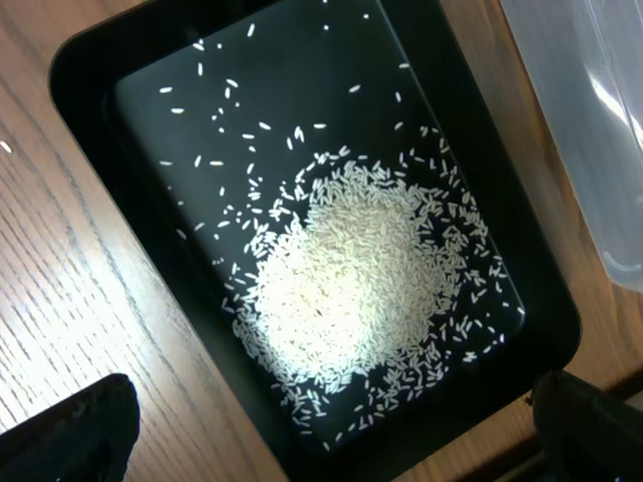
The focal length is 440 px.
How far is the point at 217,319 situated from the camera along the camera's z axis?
0.810 feet

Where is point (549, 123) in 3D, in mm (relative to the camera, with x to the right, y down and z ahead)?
(145, -75, 272)

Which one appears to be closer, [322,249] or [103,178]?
[103,178]

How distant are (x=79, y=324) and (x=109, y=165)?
0.296 ft

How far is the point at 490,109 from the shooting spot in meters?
0.268

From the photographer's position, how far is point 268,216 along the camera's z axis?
0.248 metres

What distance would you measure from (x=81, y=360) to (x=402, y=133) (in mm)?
224

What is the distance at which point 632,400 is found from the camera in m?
0.301

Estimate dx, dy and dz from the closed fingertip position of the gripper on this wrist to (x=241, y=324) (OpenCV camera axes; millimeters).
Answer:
(-47, 14, 157)

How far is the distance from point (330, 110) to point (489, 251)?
13.2 centimetres

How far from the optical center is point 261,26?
238 mm

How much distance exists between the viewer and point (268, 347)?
25.5 cm

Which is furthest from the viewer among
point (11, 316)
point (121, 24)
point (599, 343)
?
point (599, 343)

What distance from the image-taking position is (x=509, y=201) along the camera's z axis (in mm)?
249

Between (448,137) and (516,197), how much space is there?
0.053m

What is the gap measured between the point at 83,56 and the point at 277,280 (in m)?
0.146

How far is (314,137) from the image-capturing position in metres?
0.247

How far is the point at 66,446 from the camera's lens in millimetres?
72

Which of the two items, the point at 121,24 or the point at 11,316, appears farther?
the point at 11,316

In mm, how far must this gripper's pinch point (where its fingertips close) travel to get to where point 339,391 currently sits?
180

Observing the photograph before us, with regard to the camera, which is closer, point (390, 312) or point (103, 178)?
point (103, 178)

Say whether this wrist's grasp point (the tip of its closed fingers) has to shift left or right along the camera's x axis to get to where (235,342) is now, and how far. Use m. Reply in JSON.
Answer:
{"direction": "left", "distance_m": 0.051}

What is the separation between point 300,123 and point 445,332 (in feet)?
0.510

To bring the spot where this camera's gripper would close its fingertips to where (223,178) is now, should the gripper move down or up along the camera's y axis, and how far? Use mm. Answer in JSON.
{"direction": "up", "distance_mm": 68}

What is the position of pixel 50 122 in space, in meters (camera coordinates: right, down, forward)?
(-0.142, -0.062, 0.229)

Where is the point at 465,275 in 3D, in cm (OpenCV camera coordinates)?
(9.1, 2.1, 27.2)

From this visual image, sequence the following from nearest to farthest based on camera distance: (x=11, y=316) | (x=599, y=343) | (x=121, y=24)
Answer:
(x=121, y=24)
(x=11, y=316)
(x=599, y=343)
